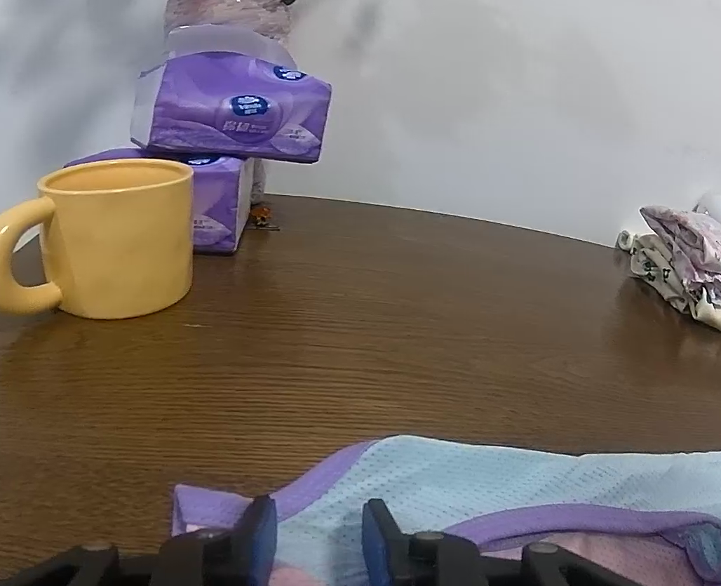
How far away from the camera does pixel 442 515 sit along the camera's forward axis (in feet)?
0.55

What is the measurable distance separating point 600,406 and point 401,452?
0.15 metres

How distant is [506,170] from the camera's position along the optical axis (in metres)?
0.63

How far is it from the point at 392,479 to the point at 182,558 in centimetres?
11.1

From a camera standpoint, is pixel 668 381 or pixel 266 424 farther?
pixel 668 381

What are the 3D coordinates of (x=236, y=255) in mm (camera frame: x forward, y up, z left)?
(387, 30, 93)

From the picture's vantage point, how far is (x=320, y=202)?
1.872 feet

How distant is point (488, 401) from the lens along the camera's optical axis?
25.9cm

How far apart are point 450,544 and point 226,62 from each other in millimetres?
368

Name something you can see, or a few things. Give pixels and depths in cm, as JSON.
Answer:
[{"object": "yellow mug", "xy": [111, 241], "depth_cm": 26.0}]

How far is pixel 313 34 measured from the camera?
546 mm

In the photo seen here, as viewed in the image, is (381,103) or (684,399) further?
(381,103)

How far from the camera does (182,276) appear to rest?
1.001 ft

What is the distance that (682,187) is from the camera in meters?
0.66

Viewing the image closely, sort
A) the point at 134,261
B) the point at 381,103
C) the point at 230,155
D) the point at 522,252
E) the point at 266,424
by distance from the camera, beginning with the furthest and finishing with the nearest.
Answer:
the point at 381,103
the point at 522,252
the point at 230,155
the point at 134,261
the point at 266,424

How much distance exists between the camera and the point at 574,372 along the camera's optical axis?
30.6 centimetres

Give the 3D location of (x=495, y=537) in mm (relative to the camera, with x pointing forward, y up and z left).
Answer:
(156, -80, -47)

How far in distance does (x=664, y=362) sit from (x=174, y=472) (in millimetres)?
351
